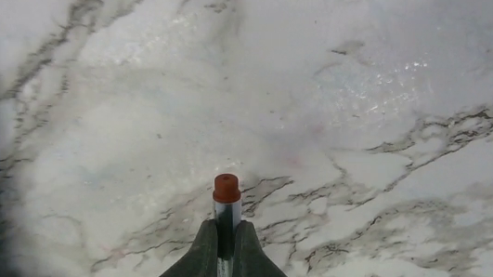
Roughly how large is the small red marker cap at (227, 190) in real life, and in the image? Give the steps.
Actual size ≈ 1.0 cm
Opposite edges: (227, 174), (227, 203)
Apparent size = 203 − 174 = 29 px
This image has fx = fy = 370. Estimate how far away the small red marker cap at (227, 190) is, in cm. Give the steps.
Distance = focal length × actual size / apparent size = 370 × 1.0 / 29 = 12.8 cm
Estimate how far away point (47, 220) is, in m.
0.211
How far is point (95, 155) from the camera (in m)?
0.191
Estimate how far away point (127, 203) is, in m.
0.202
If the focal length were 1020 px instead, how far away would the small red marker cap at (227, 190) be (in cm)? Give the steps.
Distance = focal length × actual size / apparent size = 1020 × 1.0 / 29 = 35.2 cm
